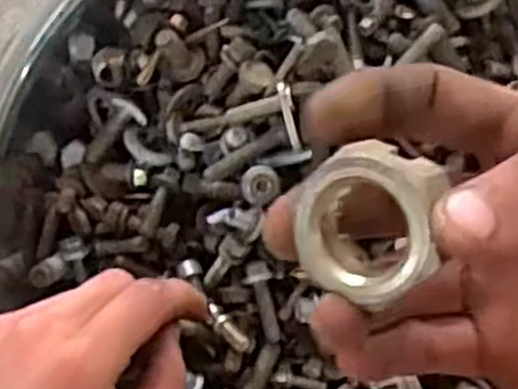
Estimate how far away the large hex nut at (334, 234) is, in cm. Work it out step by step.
Edges: (372, 140), (372, 312)
Physical span ≈ 4.2 cm
Span in pixels = 312 - 140 = 172 px
Focal length ≈ 830 px
Depth = focal length * physical span / span in pixels = 830 * 4.2 / 172 = 20.3 cm
